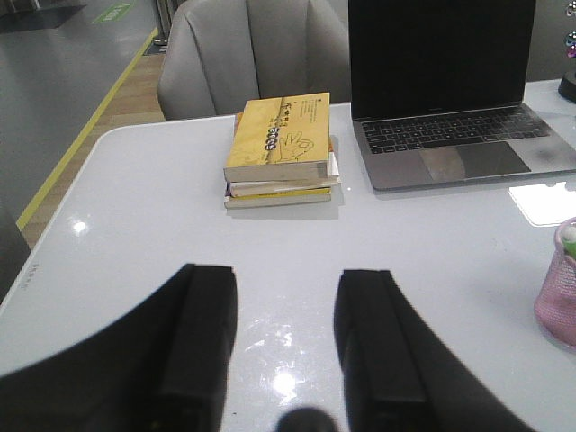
Measure how far point <168, 155> and point <537, 360> are from each other. (in millimetres) Just the number.
615
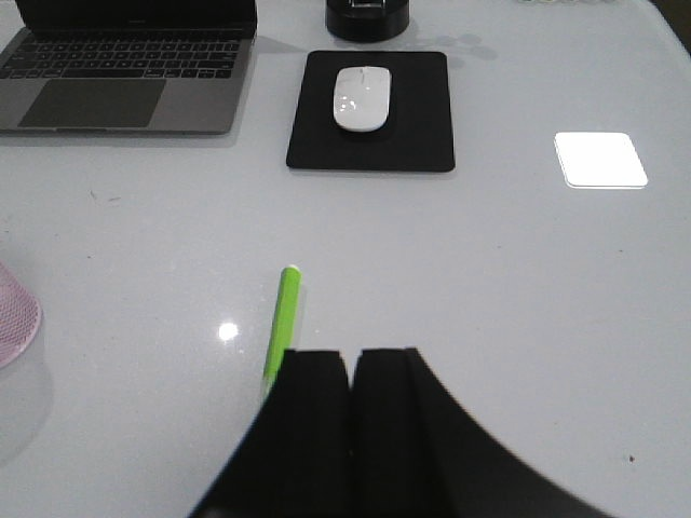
Measure how far point <308, 210> and point <247, 48> are from each other. (in millimetres) Just the number.
273
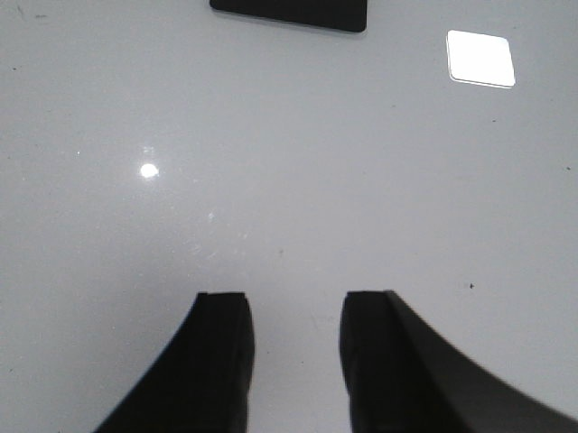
Measure how far point <427, 355> and point <396, 222> are from each other. (in millimetres) Just the number.
293
